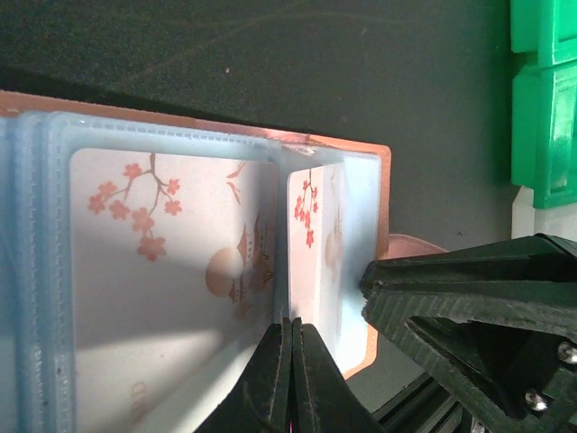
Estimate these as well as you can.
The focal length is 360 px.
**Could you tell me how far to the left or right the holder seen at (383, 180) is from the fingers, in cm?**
Looks like 3.9 cm right.

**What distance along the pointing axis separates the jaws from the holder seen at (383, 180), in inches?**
2.9 in in the pointing direction.

